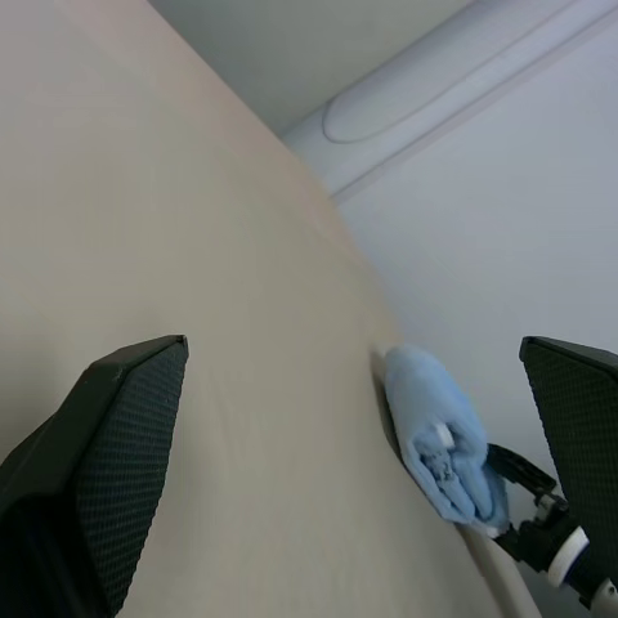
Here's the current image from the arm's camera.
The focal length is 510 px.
Edge to edge, how wide is the towel?
Answer:
75 mm
What is the length of the towel at its widest or tallest, whichever is longer?
Answer:
176 mm
